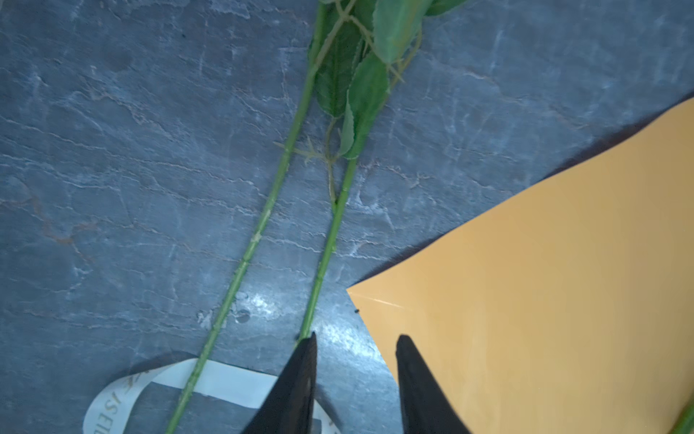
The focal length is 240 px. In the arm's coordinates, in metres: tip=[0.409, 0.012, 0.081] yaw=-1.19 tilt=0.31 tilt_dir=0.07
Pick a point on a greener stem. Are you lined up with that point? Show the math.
Greener stem: at (350, 170)
Where the gripper would land: (337, 276)
Gap right in the image ≈ 0.009 m
Gap up in the image ≈ 0.065 m
Image right, in the arm's axes = (cos(yaw), sin(yaw)) = (cos(-1.19), sin(-1.19)) = (0.372, -0.928)
Image up, in the arm's axes = (-sin(yaw), cos(yaw)) = (0.928, 0.372)
Move = gap right × image right + gap up × image up = 0.009 × (0.372, -0.928) + 0.065 × (0.928, 0.372) = (0.064, 0.016) m
New position = tip + move = (0.409, 0.012) + (0.064, 0.016) = (0.473, 0.028) m
Distance to move = √(0.064² + 0.016²) = 0.066 m
Lined up (within 0.02 m)? 0.066 ≥ 0.02, so no
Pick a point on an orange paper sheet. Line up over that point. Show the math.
Orange paper sheet: at (543, 306)
Where the gripper would land: (337, 276)
Gap right in the image ≈ 0.152 m
Gap up in the image ≈ -0.029 m
Image right, in the arm's axes = (cos(yaw), sin(yaw)) = (cos(-1.19), sin(-1.19)) = (0.372, -0.928)
Image up, in the arm's axes = (-sin(yaw), cos(yaw)) = (0.928, 0.372)
Move = gap right × image right + gap up × image up = 0.152 × (0.372, -0.928) + (-0.029) × (0.928, 0.372) = (0.030, -0.152) m
New position = tip + move = (0.409, 0.012) + (0.030, -0.152) = (0.439, -0.140) m
Distance to move = √(0.030² + (-0.152)²) = 0.155 m
Lined up to begin with (within 0.02 m)? 0.155 ≥ 0.02, so no
